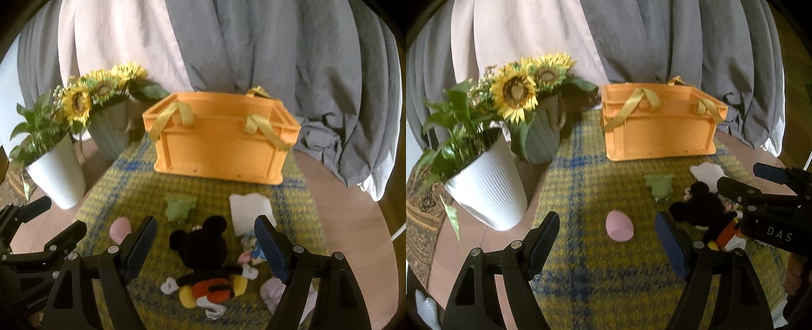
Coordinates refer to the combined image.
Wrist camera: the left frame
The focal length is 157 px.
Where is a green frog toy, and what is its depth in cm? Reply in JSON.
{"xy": [179, 206], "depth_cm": 24.6}
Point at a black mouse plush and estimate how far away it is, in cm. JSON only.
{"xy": [205, 256], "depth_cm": 17.0}
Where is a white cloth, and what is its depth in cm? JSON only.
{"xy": [249, 211], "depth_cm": 26.0}
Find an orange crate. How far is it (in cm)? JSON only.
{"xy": [223, 147], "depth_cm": 28.3}
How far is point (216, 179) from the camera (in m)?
0.334
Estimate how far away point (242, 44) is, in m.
0.284
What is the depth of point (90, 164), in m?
0.395
